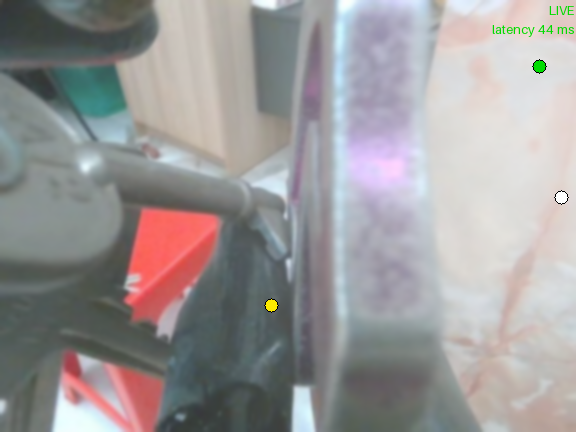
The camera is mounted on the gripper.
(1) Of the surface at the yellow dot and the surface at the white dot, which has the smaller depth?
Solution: surface at the yellow dot
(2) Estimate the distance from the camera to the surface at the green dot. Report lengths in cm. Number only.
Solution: 31.8
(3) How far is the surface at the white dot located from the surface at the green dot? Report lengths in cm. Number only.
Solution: 11.0
